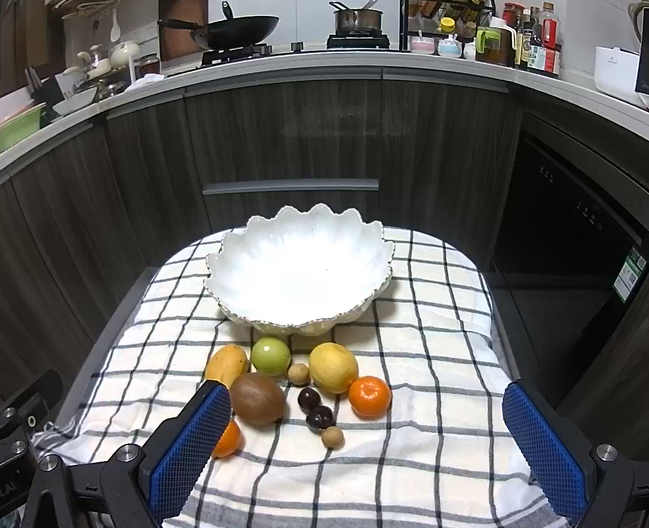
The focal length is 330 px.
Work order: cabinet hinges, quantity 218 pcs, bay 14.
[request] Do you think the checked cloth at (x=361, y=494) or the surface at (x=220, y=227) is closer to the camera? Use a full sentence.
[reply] The checked cloth at (x=361, y=494) and the surface at (x=220, y=227) differ in depth, and the closer of them is the checked cloth at (x=361, y=494).
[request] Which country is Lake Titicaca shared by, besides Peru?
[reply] Lake Titicaca is shared by Peru and Bolivia.
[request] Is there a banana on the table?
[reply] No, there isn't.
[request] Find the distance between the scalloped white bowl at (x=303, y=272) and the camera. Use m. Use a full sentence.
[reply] From where the picture was taken, the scalloped white bowl at (x=303, y=272) is about 0.548 meters away.
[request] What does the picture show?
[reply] A gripper with blue pads faces a table with a checked cloth, a scalloped white bowl and assorted fruit, in a kitchen with dark wooden cabinets.
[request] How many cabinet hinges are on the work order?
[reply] The work order lists 218 pcs of cabinet hinges.
